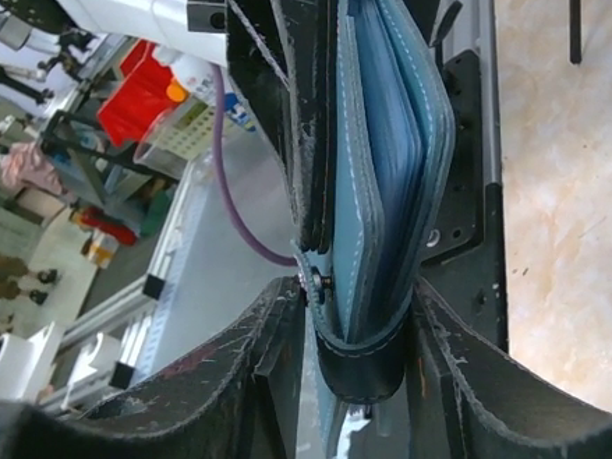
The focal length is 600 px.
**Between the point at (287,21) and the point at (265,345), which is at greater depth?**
the point at (287,21)

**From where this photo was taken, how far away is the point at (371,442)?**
380 millimetres

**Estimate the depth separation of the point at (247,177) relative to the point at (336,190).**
636 millimetres

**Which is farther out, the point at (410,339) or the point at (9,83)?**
the point at (9,83)

